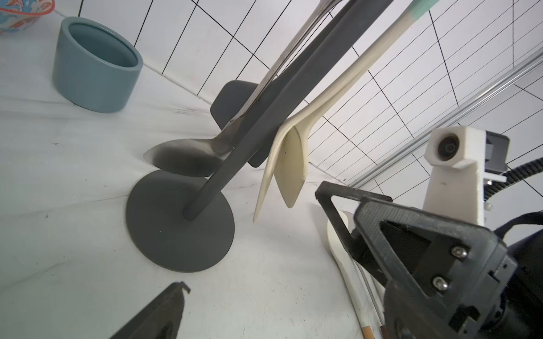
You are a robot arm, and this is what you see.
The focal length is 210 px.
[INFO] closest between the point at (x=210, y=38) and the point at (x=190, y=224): The point at (x=190, y=224)
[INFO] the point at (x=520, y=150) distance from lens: 57.3 centimetres
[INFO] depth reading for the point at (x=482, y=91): 66.4 centimetres
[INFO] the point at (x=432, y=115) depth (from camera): 70.7 centimetres
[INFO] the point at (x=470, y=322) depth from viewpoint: 11.8 centimetres
